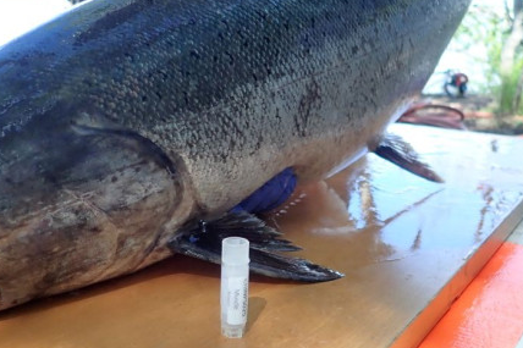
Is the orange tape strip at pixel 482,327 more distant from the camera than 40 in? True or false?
False.
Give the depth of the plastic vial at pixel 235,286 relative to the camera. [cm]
39.5 cm.
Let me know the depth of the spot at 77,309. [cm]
42.8 cm.
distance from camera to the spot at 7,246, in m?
0.393 m.
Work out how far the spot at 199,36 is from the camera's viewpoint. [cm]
45.1 cm.
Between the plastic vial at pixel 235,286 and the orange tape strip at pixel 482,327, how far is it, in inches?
5.8 in.
